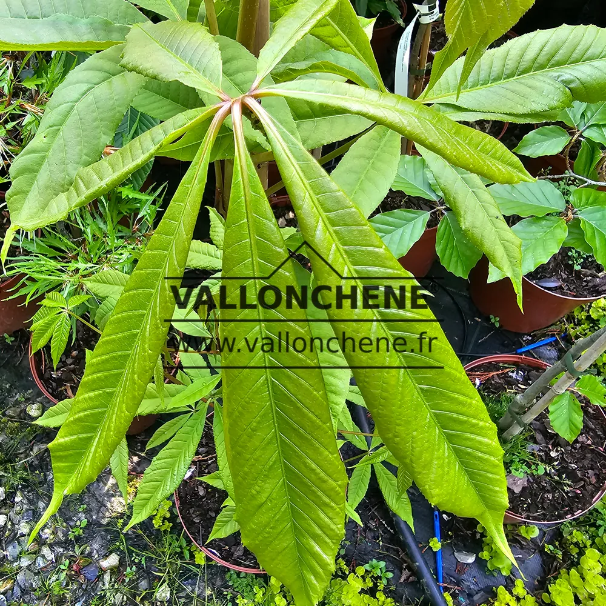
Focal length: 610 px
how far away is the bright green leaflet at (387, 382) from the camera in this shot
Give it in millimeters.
398 mm

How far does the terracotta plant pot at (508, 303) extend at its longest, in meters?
0.195 m

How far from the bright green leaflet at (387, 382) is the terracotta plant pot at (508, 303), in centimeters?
57.8 cm

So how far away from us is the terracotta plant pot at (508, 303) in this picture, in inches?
36.0 in

